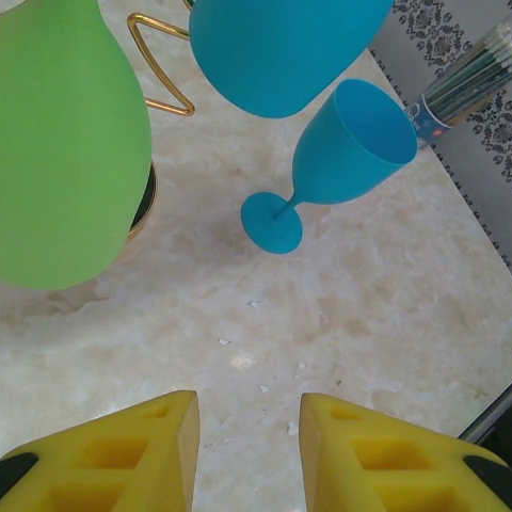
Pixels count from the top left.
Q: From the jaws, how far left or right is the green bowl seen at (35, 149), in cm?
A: 6.3 cm left
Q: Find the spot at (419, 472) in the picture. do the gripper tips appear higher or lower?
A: Higher
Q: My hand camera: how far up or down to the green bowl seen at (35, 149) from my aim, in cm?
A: 4.7 cm up
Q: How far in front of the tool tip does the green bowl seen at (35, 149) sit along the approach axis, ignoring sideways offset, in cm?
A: Roughly 5.5 cm
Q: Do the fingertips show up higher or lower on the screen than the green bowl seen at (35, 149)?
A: Lower
